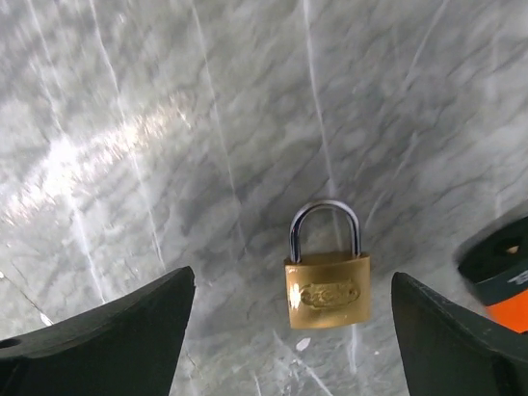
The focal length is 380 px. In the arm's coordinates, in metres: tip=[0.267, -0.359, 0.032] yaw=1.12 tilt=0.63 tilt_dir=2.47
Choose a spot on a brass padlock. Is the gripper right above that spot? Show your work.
Brass padlock: at (329, 284)
Going straight down, the gripper lands at: (289, 267)
Offset right in the picture ~ 0.017 m
Offset up in the picture ~ -0.007 m
Picture right, in the arm's axes = (cos(yaw), sin(yaw)) = (cos(1.12), sin(1.12)) = (0.436, 0.900)
Picture up, in the arm's axes = (-sin(yaw), cos(yaw)) = (-0.900, 0.436)
Move = offset right * picture right + offset up * picture up = 0.017 * (0.436, 0.900) + (-0.007) * (-0.900, 0.436) = (0.014, 0.012) m
Target = tip + move = (0.267, -0.359) + (0.014, 0.012) = (0.281, -0.347) m
Distance to move = sqrt(0.014**2 + 0.012**2) = 0.018 m
Lined up (within 0.02 m)? 0.018 < 0.02, so yes
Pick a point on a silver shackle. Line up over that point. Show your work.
Silver shackle: at (326, 202)
Going straight down, the gripper lands at: (289, 267)
Offset right in the picture ~ 0.016 m
Offset up in the picture ~ 0.026 m
Picture right, in the arm's axes = (cos(yaw), sin(yaw)) = (cos(1.12), sin(1.12)) = (0.436, 0.900)
Picture up, in the arm's axes = (-sin(yaw), cos(yaw)) = (-0.900, 0.436)
Move = offset right * picture right + offset up * picture up = 0.016 * (0.436, 0.900) + 0.026 * (-0.900, 0.436) = (-0.016, 0.026) m
Target = tip + move = (0.267, -0.359) + (-0.016, 0.026) = (0.251, -0.333) m
Distance to move = sqrt((-0.016)**2 + 0.026**2) = 0.031 m
Lined up before the move (within 0.02 m)? 0.031 >= 0.02, so no
